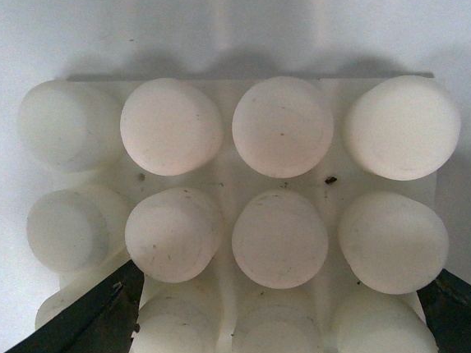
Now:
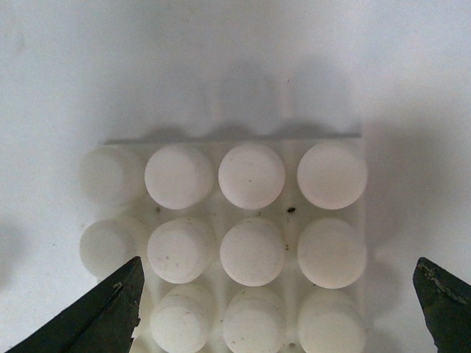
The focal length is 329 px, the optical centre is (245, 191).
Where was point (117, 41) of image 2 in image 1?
out of view
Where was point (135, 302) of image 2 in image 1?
on the gripper
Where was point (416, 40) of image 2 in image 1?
out of view
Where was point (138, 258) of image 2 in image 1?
on the gripper
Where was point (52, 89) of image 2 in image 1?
out of view
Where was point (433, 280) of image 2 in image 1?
on the gripper
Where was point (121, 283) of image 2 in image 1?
on the gripper
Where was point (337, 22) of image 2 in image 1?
out of view
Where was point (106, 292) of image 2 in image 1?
on the gripper
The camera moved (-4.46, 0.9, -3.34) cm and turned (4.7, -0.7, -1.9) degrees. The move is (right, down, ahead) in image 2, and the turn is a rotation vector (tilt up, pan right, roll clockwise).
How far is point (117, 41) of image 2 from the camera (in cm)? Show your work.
Match in image 1: out of view, so can't triangulate
Estimated depth ≈ 15.3 cm
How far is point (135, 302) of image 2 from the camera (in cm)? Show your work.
Match in image 1: it moves with the camera, so can't triangulate
Estimated depth ≈ 9.4 cm
